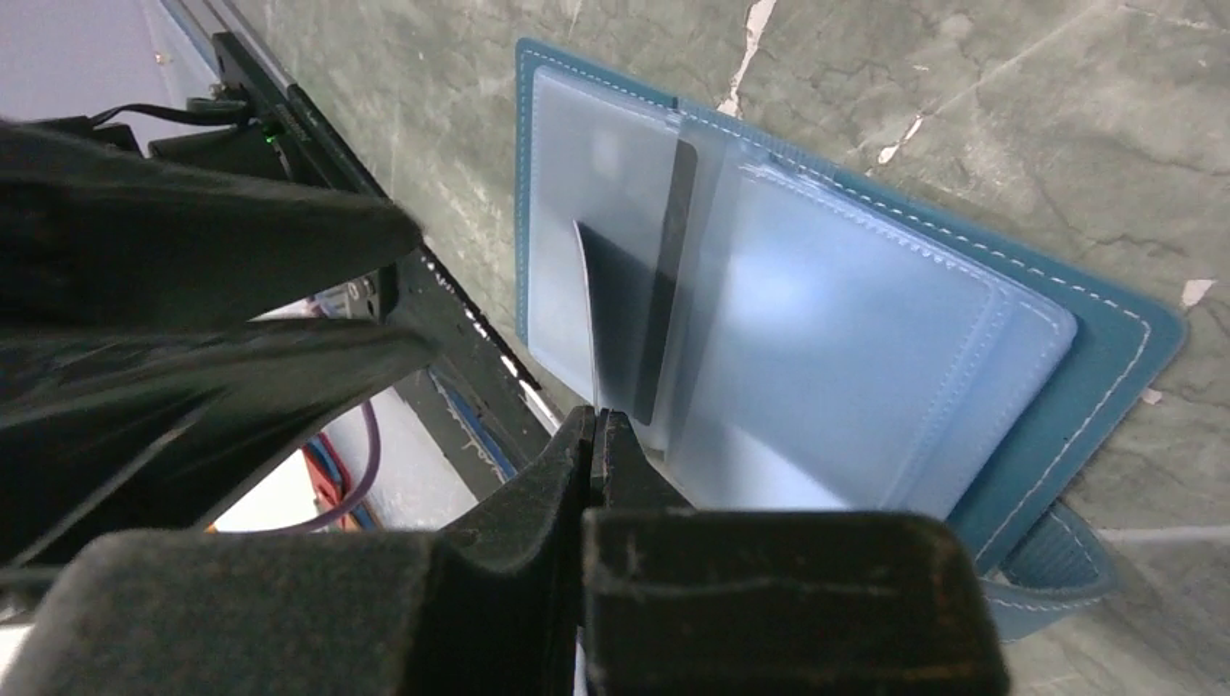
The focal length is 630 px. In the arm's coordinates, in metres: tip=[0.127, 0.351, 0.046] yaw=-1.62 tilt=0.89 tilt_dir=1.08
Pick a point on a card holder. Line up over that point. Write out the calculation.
Card holder: at (1117, 326)
Spot straight below the gripper: (688, 377)
Error right in the picture ~ 0.081 m
Error up in the picture ~ 0.046 m
Picture right, in the arm's axes = (cos(yaw), sin(yaw)) = (cos(-1.62), sin(-1.62)) = (-0.049, -0.999)
Picture up, in the arm's axes = (-sin(yaw), cos(yaw)) = (0.999, -0.049)
Move = error right * picture right + error up * picture up = 0.081 * (-0.049, -0.999) + 0.046 * (0.999, -0.049) = (0.042, -0.083) m
New position = tip + move = (0.127, 0.351) + (0.042, -0.083) = (0.169, 0.268) m
Distance to move = sqrt(0.042**2 + (-0.083)**2) = 0.093 m
Already lined up (within 0.02 m)? 0.093 >= 0.02, so no
